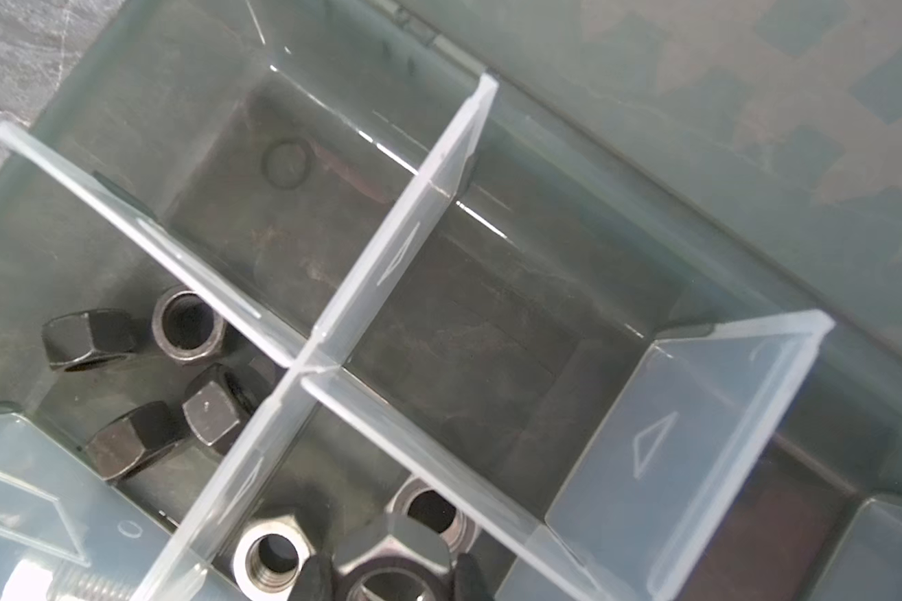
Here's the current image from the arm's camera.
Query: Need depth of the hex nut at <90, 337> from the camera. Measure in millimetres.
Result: ~118 mm.
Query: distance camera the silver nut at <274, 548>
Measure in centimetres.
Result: ~13.3 cm.
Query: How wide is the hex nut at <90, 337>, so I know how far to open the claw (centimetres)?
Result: ~1.4 cm.
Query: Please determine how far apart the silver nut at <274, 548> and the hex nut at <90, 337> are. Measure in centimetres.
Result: ~7.3 cm.
